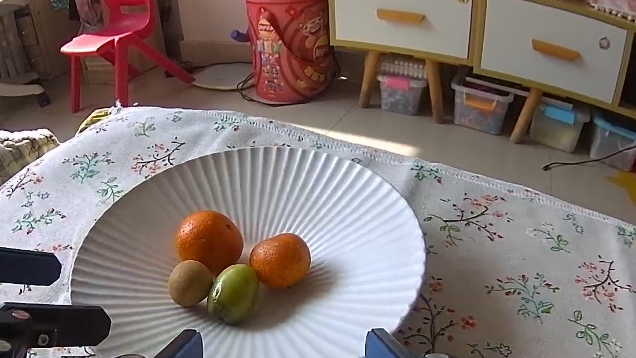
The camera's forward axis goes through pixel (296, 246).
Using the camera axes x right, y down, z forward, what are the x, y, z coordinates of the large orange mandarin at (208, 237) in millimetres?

(-44, 0, 252)

